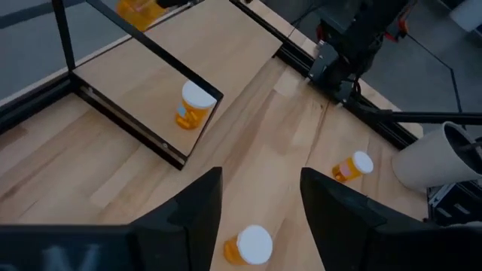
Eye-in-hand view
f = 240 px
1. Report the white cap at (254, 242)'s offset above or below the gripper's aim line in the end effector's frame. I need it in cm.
16.6 down
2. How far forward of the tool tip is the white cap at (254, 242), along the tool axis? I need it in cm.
14.0
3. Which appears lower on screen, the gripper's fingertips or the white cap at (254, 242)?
the white cap at (254, 242)
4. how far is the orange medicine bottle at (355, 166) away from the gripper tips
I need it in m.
0.405
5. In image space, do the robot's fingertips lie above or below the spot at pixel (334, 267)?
above
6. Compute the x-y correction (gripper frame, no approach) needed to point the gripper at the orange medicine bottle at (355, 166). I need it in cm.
20.2 to the right, then 15.2 down
